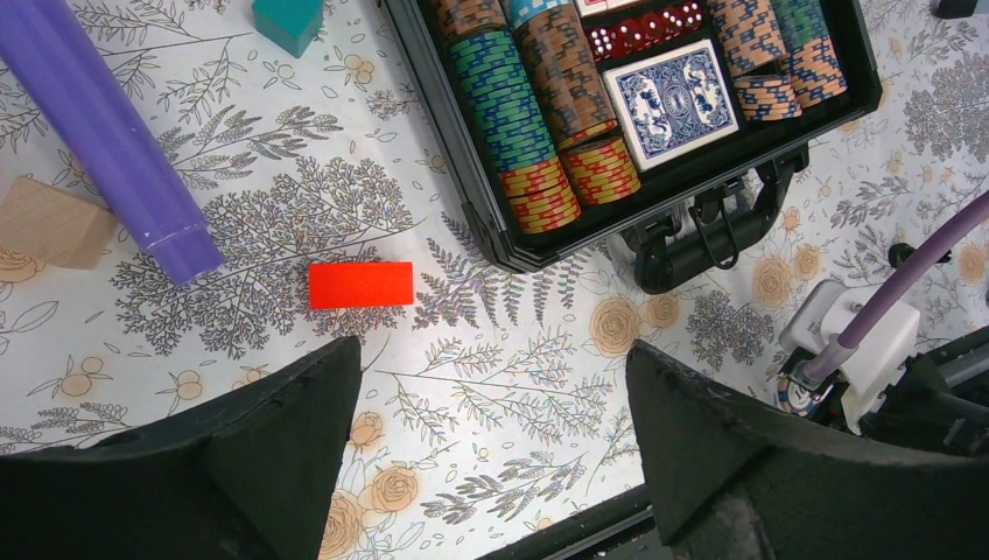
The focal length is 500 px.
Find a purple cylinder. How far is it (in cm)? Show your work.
Location: (105, 140)
Edge pixels: (75, 157), (137, 114)
Size in pixels = √((137 - 75)² + (157 - 114)²) = 75 px
Real size ≈ 3.2 cm
Depth = focal length × real size / size in pixels = 500 × 3.2 / 75 = 21.3 cm
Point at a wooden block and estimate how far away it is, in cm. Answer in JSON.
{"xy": [47, 224], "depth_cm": 20.9}
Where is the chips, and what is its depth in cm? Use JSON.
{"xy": [513, 128], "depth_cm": 26.6}
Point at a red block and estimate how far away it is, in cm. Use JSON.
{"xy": [360, 285], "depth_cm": 26.7}
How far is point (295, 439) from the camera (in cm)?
10.3
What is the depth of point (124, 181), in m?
0.222
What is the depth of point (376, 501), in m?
0.286
